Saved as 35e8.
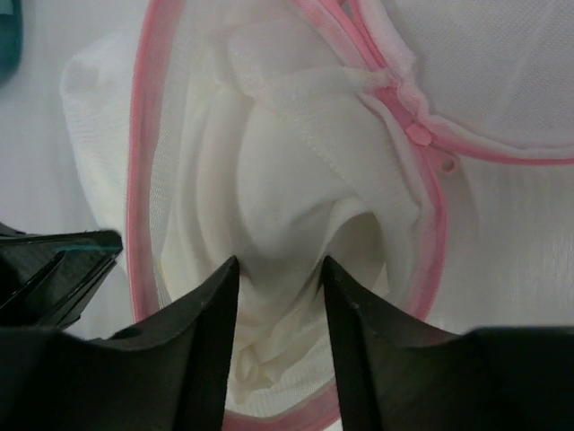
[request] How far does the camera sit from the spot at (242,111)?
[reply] 14.1 cm
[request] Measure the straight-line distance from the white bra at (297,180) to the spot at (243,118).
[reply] 3.4 cm
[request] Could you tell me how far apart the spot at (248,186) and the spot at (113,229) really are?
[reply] 11.1 cm
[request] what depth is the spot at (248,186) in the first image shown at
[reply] 14.0 cm
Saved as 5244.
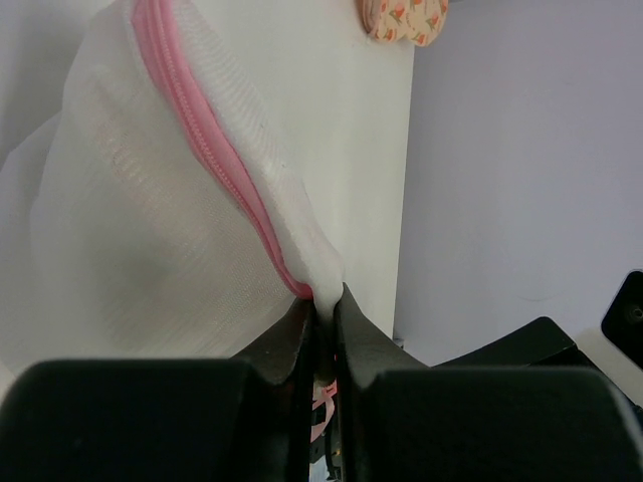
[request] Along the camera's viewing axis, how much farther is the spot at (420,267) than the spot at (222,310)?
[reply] 61.9 cm
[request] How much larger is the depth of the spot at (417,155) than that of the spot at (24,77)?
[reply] 62.5 cm
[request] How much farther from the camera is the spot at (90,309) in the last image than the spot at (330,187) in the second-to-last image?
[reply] 5.8 cm
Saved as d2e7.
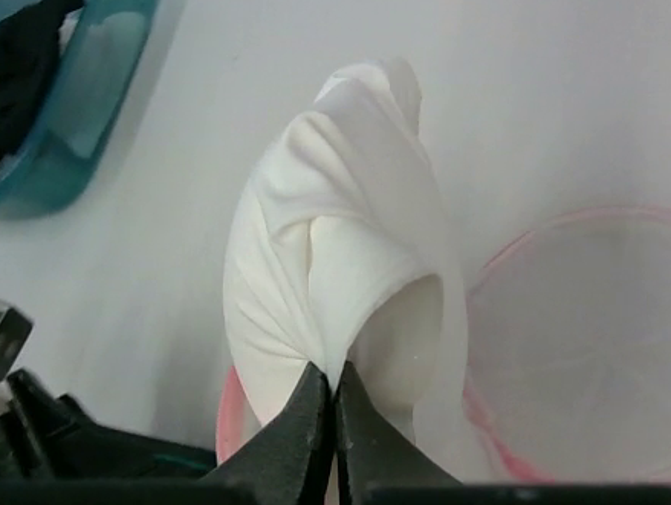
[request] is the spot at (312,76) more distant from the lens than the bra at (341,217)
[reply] yes
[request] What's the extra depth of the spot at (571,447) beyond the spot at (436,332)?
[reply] 13.0 cm
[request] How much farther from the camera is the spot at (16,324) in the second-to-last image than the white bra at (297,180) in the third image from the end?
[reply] 5.2 cm
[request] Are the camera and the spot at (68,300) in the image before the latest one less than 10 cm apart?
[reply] no
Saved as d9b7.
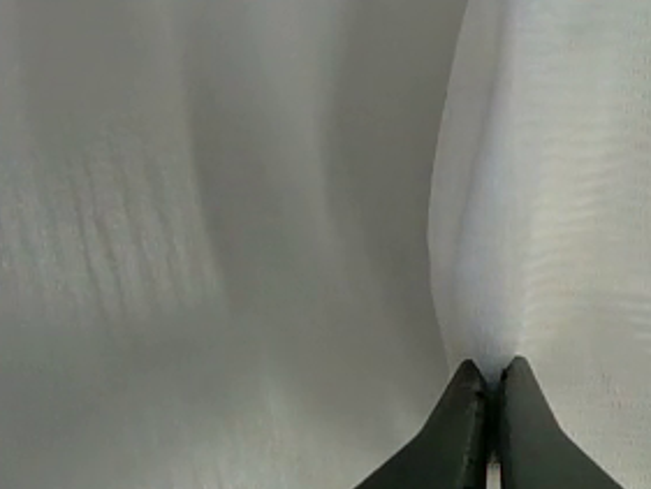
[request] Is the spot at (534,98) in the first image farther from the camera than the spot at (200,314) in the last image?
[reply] no
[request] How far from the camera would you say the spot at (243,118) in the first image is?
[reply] 14.1 cm
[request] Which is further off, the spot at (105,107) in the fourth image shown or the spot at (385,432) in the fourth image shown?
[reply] the spot at (385,432) in the fourth image shown
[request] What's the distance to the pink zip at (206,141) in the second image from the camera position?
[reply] 12.0 cm
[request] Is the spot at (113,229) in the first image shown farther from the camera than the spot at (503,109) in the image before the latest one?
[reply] no
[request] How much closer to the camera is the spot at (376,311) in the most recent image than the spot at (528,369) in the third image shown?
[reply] 13.8 cm
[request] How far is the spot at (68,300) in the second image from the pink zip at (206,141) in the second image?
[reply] 12.5 cm
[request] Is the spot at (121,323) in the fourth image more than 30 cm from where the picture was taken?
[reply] no
